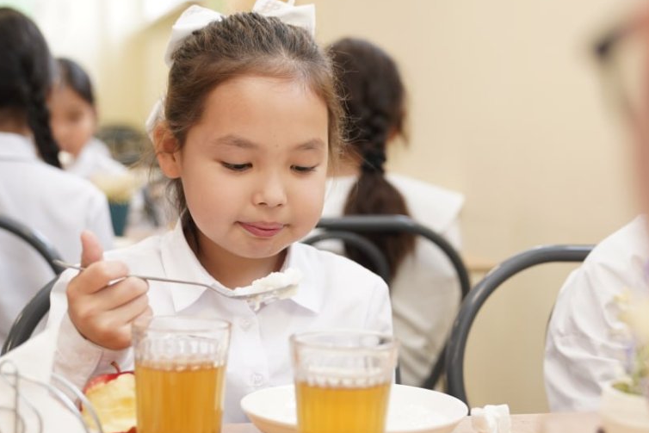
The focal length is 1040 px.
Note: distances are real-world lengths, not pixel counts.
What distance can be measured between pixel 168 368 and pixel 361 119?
176cm

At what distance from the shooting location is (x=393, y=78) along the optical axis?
2.68m

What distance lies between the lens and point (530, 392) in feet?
8.67

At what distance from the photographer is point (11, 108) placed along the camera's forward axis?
94.5 inches

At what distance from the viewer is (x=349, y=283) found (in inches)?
63.7

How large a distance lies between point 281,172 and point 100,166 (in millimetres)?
3150

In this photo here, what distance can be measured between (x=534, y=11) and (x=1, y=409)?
6.52ft

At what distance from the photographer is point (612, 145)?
218cm

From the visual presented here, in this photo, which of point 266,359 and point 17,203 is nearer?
point 266,359

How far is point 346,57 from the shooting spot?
265cm

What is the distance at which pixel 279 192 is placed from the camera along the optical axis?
1.42 meters

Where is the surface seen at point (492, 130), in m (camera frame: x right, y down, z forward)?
(0.47, -0.24, 2.87)

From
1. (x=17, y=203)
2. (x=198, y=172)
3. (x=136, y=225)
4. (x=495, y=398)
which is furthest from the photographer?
(x=136, y=225)

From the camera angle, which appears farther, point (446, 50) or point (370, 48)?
point (446, 50)

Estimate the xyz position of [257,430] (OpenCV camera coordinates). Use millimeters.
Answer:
(-72, 230, 1113)

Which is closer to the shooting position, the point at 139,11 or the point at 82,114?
the point at 82,114

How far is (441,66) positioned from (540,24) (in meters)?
0.71

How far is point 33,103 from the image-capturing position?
2429 mm

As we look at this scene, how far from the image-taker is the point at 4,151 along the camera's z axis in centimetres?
232

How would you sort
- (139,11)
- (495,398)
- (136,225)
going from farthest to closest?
1. (139,11)
2. (136,225)
3. (495,398)

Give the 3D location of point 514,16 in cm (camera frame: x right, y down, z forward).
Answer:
(49, -52, 269)

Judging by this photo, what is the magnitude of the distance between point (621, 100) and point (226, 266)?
131 cm

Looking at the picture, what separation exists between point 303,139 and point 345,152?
0.94m
